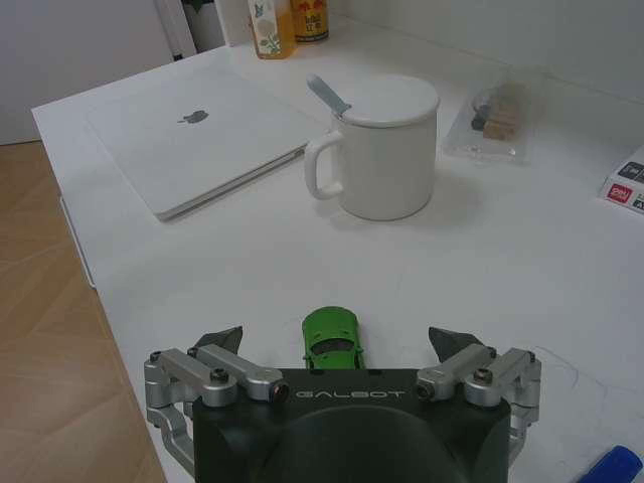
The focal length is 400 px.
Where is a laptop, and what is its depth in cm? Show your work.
Location: (191, 138)
Opposite edges: (121, 170), (271, 95)
Size in pixels = √((271 − 121)² + (170 − 95)²) = 168 px
Physical size ≈ 21.6 cm
Distance = focal length × physical size ÷ size in pixels = 400 × 21.6 ÷ 168 = 51.4 cm
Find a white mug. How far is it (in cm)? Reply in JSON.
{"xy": [383, 138], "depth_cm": 29.6}
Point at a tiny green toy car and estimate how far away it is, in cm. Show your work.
Location: (332, 342)
Opposite edges: (305, 340), (357, 337)
Size in pixels = √((357 − 305)² + (340 − 337)²) = 52 px
Physical size ≈ 3.4 cm
Distance = focal length × physical size ÷ size in pixels = 400 × 3.4 ÷ 52 = 26.2 cm
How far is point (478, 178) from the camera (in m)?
0.382
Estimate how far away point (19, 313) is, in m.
1.331
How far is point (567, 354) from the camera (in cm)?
24.9
